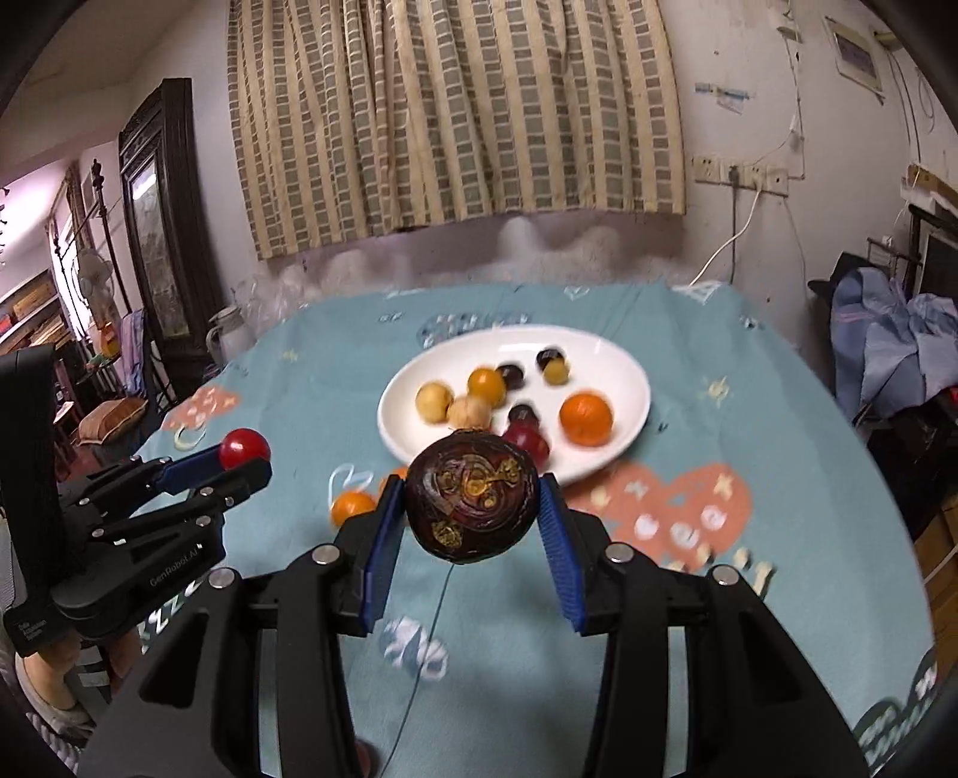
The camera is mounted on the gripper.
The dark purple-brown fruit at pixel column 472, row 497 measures 4.5 cm across.
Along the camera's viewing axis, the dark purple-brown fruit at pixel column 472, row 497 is 10.9 cm out.
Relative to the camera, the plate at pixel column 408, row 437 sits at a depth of 33.7 cm.
